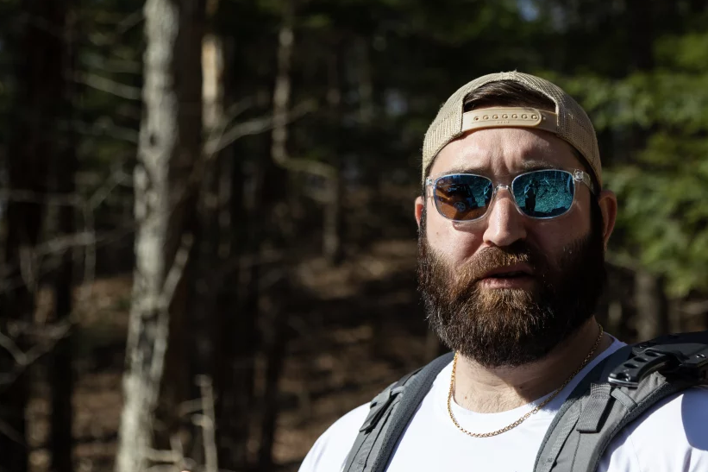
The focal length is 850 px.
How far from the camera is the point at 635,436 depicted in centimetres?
168

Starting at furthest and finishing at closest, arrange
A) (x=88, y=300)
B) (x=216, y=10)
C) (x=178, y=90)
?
(x=216, y=10) → (x=88, y=300) → (x=178, y=90)

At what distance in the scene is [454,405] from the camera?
2120mm

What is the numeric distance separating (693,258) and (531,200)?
259 inches

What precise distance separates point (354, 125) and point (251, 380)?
4940 millimetres

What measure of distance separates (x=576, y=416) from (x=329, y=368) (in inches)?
721

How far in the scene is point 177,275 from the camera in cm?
586

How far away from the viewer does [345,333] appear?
2155 centimetres

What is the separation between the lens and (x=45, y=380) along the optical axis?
40.6 feet

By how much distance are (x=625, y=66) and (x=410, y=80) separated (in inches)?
176

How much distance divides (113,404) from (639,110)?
1435cm

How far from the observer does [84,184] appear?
1257 centimetres

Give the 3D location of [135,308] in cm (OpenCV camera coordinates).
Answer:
(-152, 50, 600)

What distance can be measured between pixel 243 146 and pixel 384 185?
15854mm

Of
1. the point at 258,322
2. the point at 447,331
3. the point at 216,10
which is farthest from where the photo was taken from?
the point at 258,322

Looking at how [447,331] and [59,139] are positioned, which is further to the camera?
[59,139]

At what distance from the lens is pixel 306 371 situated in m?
19.7

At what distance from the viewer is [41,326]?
9301 mm

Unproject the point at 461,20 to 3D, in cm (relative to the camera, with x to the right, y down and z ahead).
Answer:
(143, -287, 1126)

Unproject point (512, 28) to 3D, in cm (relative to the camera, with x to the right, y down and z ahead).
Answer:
(229, -299, 1223)

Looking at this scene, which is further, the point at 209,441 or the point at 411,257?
the point at 411,257

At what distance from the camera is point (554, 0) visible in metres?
22.2
